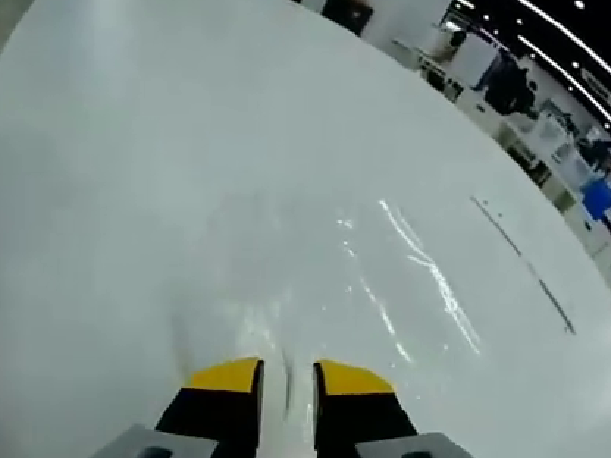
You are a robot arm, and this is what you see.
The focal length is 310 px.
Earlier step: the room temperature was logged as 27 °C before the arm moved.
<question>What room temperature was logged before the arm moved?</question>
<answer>27 °C</answer>
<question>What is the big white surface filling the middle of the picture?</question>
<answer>It looks like a smooth white tabletop.</answer>
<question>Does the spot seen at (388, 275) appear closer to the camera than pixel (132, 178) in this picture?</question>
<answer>No.</answer>
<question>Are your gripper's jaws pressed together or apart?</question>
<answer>They are apart, with a gap between them.</answer>
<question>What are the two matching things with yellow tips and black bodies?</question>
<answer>The gripper's fingers</answer>
